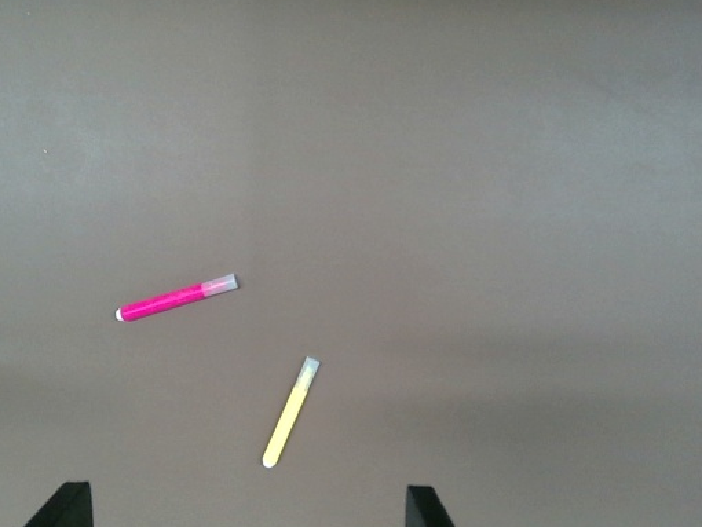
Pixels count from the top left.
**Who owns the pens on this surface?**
The photo can't tell that.

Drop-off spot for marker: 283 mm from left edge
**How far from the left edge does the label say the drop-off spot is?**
283 mm

**remaining TCP advance to the yellow pen at pixel (289, 412)?**
40.9 centimeters

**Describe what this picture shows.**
A pink pen-like object and a yellow one lie apart on a plain grey-brown surface, with two dark gripper tips at the bottom edge.

**The yellow pen at pixel (289, 412), left of the hand or right of it?**
Right

